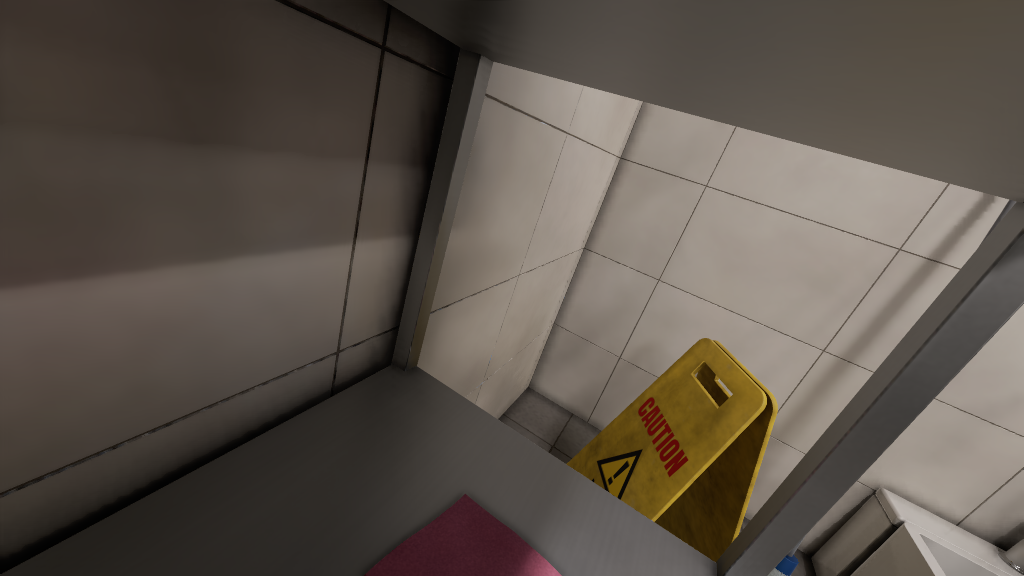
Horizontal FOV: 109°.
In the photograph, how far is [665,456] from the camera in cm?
70.7

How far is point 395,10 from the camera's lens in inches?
11.34

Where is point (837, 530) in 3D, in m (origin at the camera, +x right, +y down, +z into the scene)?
(0.946, 0.705, 1.070)

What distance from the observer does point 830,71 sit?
13.7 cm

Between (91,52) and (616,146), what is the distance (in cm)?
102.5

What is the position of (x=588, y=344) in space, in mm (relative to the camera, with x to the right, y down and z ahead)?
(270, 199, 1298)

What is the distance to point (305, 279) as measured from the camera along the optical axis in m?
0.33

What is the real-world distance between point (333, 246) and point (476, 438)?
253 mm

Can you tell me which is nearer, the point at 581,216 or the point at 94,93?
the point at 94,93

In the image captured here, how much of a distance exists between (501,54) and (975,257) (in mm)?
364

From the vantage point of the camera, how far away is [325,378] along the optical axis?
0.41 m

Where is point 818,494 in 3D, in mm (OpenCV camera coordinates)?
(244, 164, 293)

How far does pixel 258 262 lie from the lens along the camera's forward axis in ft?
0.92

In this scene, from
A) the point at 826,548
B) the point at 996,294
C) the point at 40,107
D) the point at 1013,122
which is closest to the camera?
the point at 1013,122

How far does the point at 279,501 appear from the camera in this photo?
0.966 feet

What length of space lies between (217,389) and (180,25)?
0.828 ft

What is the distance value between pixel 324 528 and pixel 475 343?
18.72 inches

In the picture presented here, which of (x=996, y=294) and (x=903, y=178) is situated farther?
(x=903, y=178)

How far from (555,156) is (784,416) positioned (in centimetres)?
101.6

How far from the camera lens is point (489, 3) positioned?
19.0 cm

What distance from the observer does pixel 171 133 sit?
0.674 ft

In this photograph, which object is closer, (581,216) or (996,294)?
(996,294)

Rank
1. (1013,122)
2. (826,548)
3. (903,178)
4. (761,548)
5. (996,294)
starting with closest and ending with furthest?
(1013,122), (996,294), (761,548), (903,178), (826,548)
